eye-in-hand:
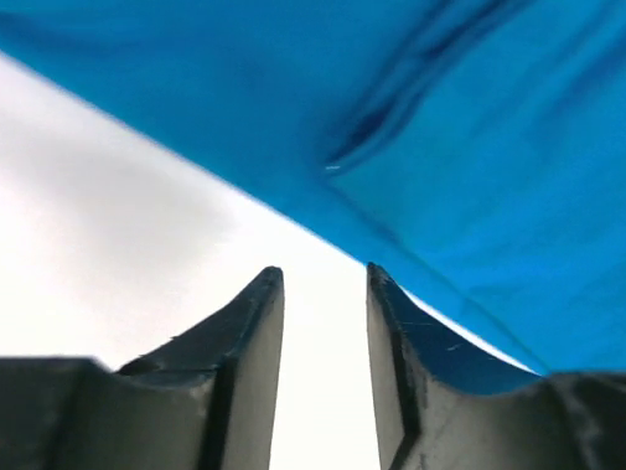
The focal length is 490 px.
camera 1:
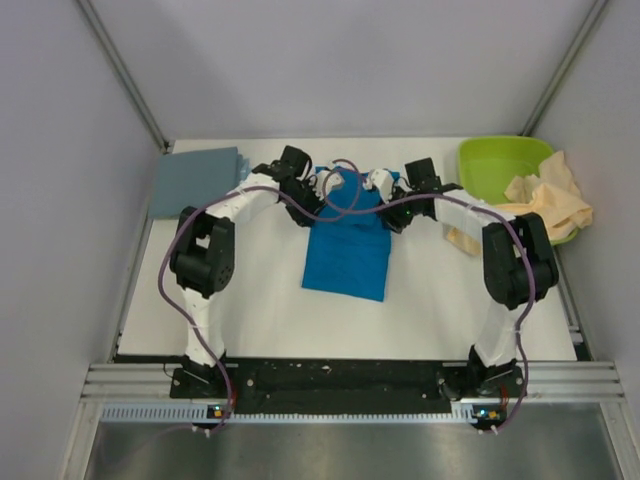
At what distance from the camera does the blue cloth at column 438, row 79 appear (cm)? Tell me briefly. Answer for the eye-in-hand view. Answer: Approximately 15.4 cm.
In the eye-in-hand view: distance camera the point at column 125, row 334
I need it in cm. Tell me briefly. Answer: That's 20.7 cm.
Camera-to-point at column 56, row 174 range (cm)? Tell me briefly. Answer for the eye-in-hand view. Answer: Somewhere near 18.2 cm.
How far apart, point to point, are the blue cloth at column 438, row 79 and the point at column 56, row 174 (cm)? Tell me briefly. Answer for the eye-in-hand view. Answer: Roughly 14.2 cm.
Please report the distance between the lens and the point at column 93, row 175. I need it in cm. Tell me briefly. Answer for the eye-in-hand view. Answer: The depth is 18.2 cm.
